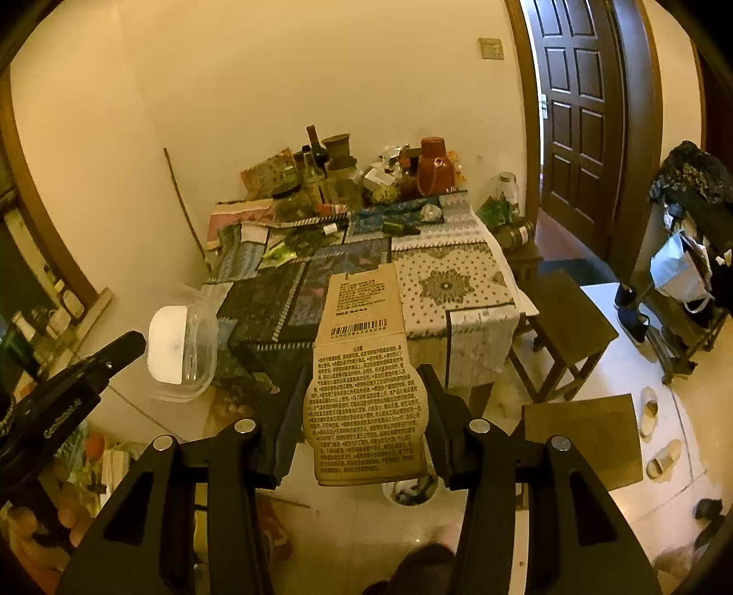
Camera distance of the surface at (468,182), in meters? The camera is 0.968 meters from the surface at (468,182).
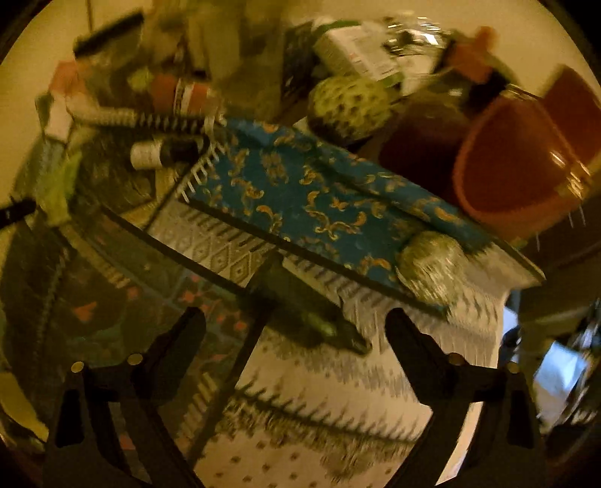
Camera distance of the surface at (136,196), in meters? The camera is 0.174 meters from the surface at (136,196).
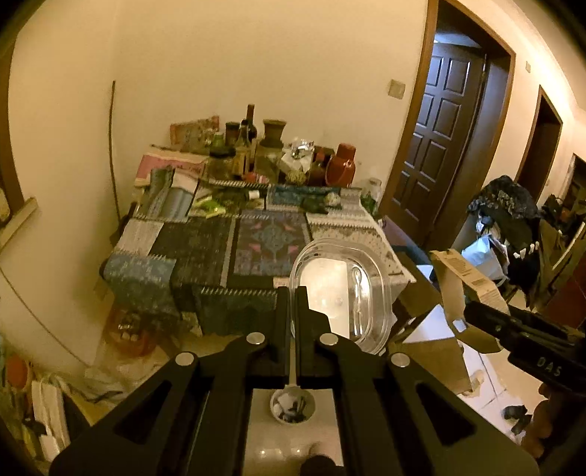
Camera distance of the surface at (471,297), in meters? The camera is 0.142 meters from the surface at (471,297).
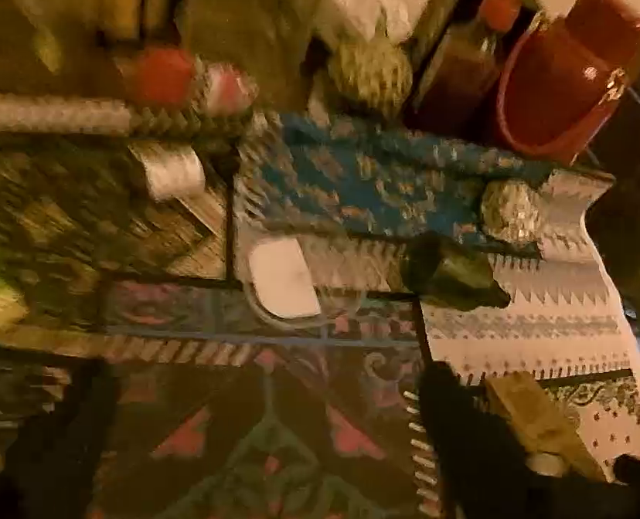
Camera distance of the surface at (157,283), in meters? The camera is 0.255 meters from the surface at (157,283).
